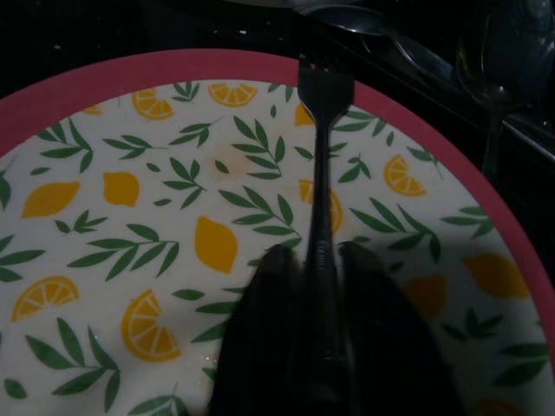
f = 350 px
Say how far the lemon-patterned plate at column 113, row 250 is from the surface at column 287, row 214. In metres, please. My estimate is 0.056 m.
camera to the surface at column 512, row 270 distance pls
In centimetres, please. Around 11.1 cm.
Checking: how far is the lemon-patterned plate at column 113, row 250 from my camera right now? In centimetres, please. Approximately 10.6 cm.
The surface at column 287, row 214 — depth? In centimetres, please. Close to 12.1 cm.
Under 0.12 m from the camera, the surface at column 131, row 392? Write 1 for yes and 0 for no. 1
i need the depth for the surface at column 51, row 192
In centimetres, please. Somewhere near 11.2 cm.
